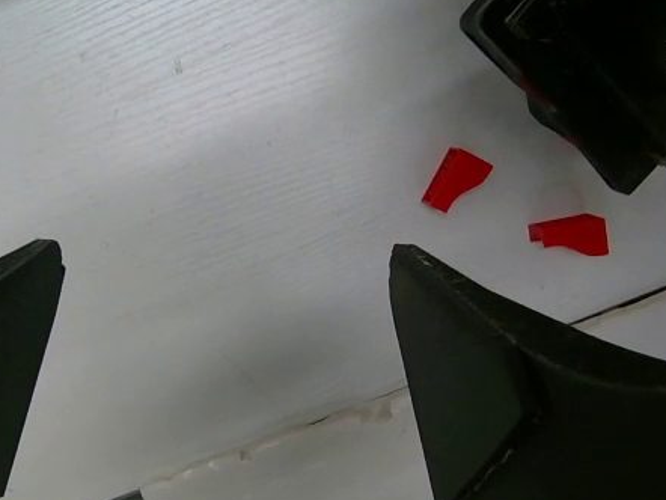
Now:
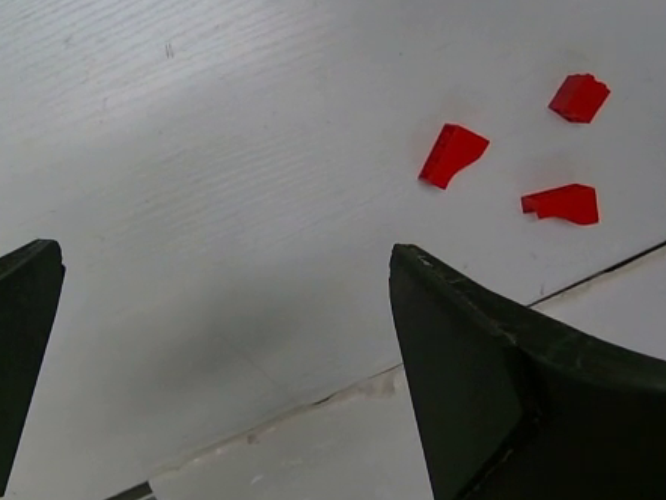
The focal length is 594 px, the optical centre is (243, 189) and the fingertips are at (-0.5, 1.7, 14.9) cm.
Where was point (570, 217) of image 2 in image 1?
[578, 247]
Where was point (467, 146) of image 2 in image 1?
[471, 170]
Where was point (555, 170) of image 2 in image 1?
[561, 199]
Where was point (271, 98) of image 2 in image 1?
[276, 116]
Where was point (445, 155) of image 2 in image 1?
[448, 178]
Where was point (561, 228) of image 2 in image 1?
[569, 258]
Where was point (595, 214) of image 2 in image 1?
[605, 246]
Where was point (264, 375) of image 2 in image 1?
[260, 393]
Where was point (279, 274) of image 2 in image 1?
[279, 291]
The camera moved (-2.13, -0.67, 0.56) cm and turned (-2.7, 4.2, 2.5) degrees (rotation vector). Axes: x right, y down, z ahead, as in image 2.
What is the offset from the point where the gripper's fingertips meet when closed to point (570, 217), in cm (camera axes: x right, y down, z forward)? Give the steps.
Same point in image 1: (578, 247)
Lens distortion: small
With the camera's turn undone = (578, 247) rotated by (2.7, -4.2, -2.5) degrees = (523, 204)
Parallax in x = 523 − 570 = -47 px
Pixels from centre = 523 − 243 = 280 px
Depth = (focal length × move right − pixels from centre × move ahead) / parallax = (594 × (-2.13) − 280 × 0.56) / (-47) = (-1265.22 − 156.8) / (-47) = -1422.02 / (-47) = 30.3 cm
Right of the camera ≈ 16.8 cm
Down from the camera ≈ 1.5 cm
Offset = (right, down, depth) − fingertips = (16.8, 1.5, 30.3) − (-0.5, 1.7, 14.9) = (17.3, -0.2, 15.4) cm
Between the fingers? no
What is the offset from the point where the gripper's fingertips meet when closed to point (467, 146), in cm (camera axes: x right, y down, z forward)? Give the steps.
Same point in image 1: (471, 170)
Lens distortion: small
With the camera's turn undone = (471, 170) rotated by (2.7, -4.2, -2.5) degrees = (421, 134)
Parallax in x = 421 − 467 = -46 px
Pixels from centre = 421 − 243 = 178 px
Depth = (focal length × move right − pixels from centre × move ahead) / parallax = (594 × (-2.13) − 178 × 0.56) / (-46) = (-1265.22 − 99.68) / (-46) = -1364.9 / (-46) = 29.7 cm
Right of the camera = (x − centre x) × depth / focal length = (467 − 243) × 29.7 / 594 = 11.2 cm
Down from the camera = (y − centre y) × depth / focal length = (146 − 189) × 29.7 / 594 = -2.1 cm
Offset = (right, down, depth) − fingertips = (11.2, -2.1, 29.7) − (-0.5, 1.7, 14.9) = (11.7, -3.8, 14.8) cm
Between the fingers? no
